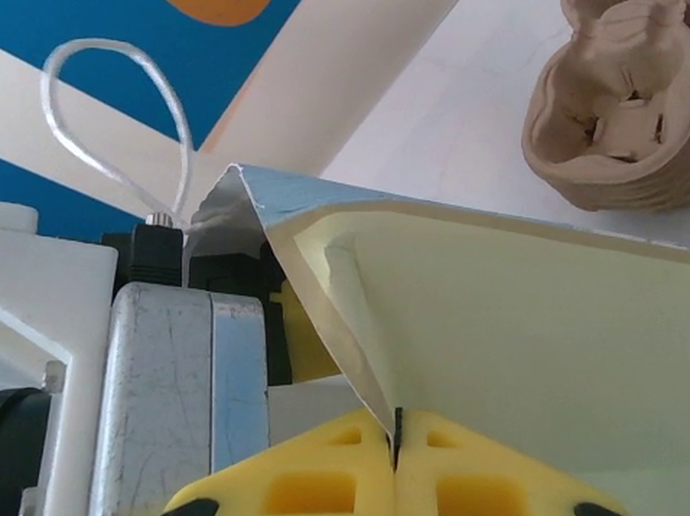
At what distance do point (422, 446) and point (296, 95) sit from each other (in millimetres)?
727

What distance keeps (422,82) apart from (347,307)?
0.598 meters

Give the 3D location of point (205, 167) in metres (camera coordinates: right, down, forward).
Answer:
(-0.187, -0.123, 0.779)

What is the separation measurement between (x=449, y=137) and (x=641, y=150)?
0.832ft

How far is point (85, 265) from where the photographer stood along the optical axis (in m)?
0.097

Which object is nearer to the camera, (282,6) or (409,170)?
(409,170)

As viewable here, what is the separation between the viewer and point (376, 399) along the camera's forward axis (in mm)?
88

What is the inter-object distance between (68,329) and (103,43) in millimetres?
655

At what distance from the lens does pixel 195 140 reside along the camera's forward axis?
75.2 cm

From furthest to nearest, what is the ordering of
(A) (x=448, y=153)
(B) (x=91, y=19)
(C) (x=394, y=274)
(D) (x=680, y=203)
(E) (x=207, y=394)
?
(B) (x=91, y=19) → (A) (x=448, y=153) → (D) (x=680, y=203) → (C) (x=394, y=274) → (E) (x=207, y=394)

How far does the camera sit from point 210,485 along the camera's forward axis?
0.227 ft

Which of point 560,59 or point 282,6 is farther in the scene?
point 282,6

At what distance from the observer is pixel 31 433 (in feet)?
0.486

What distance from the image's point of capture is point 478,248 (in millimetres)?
126

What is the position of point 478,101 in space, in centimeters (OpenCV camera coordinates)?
(13.5, -15.9, 56.0)

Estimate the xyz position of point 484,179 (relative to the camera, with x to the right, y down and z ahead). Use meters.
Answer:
(0.128, -0.072, 0.512)

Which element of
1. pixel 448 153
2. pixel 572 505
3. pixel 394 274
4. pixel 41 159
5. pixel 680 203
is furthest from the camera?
pixel 41 159

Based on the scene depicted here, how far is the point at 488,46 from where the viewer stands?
0.581m

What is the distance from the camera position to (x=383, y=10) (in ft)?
2.383

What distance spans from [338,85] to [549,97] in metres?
0.452

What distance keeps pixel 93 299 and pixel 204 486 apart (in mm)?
41

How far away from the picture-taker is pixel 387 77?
2.576 feet
